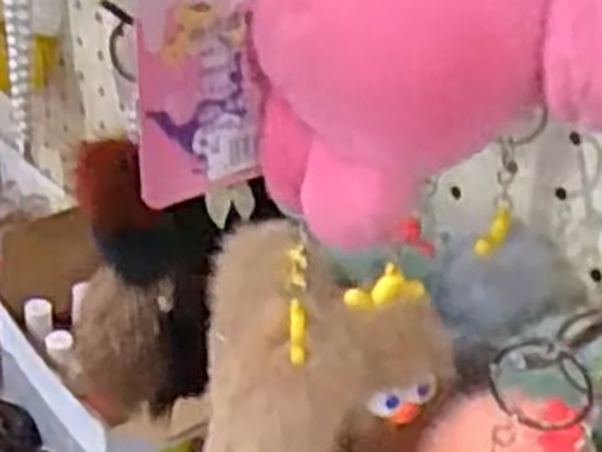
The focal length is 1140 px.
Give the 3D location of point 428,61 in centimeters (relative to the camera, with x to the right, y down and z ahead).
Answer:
(2.1, -2.8, 20.0)

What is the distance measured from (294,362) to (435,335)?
0.069 meters

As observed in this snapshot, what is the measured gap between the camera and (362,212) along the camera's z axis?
21.8cm

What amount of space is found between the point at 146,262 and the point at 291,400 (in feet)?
0.396

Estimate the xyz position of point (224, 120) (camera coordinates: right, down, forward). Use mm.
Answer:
(-17, -23, 248)

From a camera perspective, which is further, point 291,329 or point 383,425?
point 383,425

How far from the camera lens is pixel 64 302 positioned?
0.703 meters

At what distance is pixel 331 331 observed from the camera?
0.386m

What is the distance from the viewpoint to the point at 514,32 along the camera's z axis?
0.195m

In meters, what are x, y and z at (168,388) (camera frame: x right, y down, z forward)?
(-0.062, 0.076, 0.527)

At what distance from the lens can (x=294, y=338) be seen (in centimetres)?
37.5

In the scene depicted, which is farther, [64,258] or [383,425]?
[64,258]

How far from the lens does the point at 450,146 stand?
0.677ft

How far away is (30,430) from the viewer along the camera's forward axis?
665mm

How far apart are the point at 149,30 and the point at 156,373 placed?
12.01 inches

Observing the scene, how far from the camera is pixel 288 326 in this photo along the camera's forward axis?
37.9cm

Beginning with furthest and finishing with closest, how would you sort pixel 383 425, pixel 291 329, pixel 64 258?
pixel 64 258 → pixel 383 425 → pixel 291 329

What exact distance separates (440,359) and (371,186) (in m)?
0.217

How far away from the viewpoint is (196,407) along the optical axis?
56.0 centimetres

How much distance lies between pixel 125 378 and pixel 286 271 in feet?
0.402

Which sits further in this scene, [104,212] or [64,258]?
[64,258]

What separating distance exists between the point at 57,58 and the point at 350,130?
55.3 centimetres

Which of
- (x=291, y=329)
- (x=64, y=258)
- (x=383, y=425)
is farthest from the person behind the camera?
(x=64, y=258)
